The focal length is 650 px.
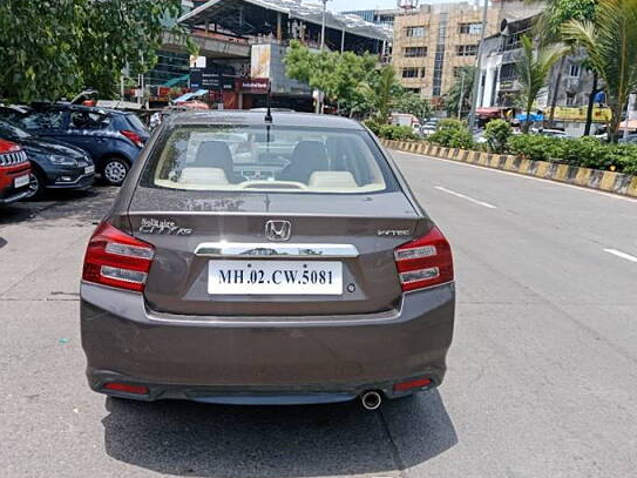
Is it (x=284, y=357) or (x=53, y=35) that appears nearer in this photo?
(x=284, y=357)

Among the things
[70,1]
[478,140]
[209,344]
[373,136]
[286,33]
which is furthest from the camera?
[286,33]

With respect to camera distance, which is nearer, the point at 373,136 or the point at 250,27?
the point at 373,136

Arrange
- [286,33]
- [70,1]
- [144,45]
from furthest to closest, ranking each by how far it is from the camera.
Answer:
[286,33] → [144,45] → [70,1]

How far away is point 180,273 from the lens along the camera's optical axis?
2682 millimetres

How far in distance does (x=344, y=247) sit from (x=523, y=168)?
62.9ft

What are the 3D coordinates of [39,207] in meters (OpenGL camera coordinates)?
(-4.53, 0.51, -10.33)

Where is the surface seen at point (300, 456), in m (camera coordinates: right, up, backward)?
(-0.08, -1.01, -3.00)

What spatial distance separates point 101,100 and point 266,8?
47452mm

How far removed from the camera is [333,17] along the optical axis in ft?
259

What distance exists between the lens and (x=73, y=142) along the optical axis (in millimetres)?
12742

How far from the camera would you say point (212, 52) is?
70.0 m

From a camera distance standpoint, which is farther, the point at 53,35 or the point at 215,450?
the point at 53,35

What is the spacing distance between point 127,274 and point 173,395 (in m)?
0.56

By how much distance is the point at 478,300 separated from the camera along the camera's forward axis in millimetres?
5736

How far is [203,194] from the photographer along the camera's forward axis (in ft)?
9.83

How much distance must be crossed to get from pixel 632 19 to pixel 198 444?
16.3 meters

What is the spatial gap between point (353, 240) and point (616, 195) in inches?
559

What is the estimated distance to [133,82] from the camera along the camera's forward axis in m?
13.9

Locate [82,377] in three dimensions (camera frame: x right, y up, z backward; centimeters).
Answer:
(-138, -81, -373)

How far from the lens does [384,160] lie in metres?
3.60

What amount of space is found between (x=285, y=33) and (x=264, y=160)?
7370cm

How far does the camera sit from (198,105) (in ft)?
154
